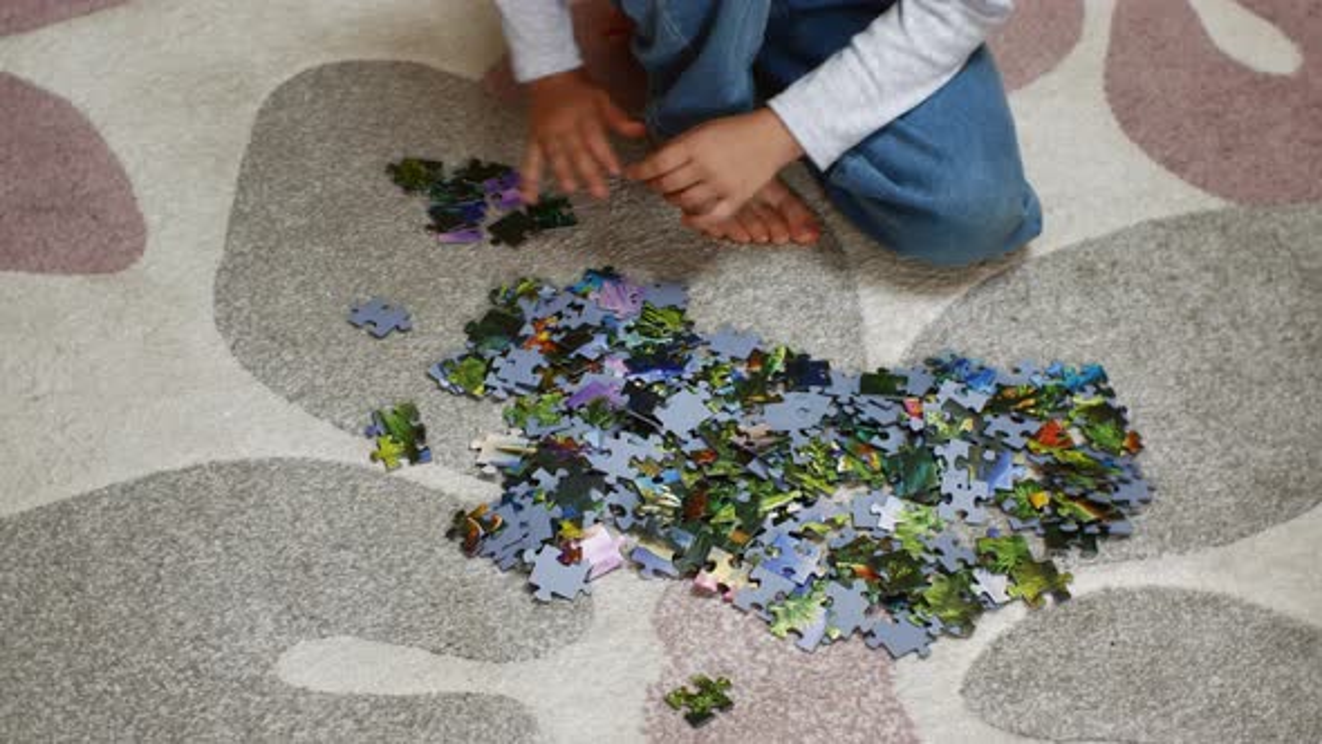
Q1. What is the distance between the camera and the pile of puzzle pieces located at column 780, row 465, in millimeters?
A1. 1528 mm

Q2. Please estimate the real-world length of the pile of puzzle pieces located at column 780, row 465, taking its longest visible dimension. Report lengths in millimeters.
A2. 510 mm

